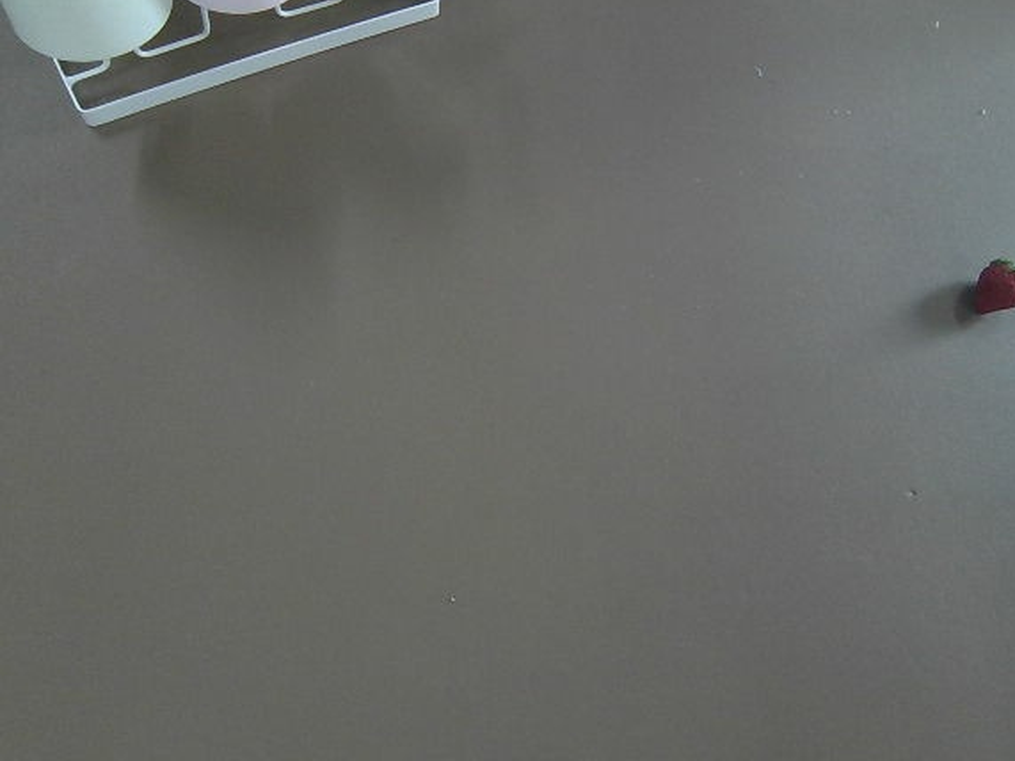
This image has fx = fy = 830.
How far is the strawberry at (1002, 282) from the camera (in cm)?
53.6
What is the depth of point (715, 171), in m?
0.554
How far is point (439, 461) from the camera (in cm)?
45.5
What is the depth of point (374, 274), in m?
0.485
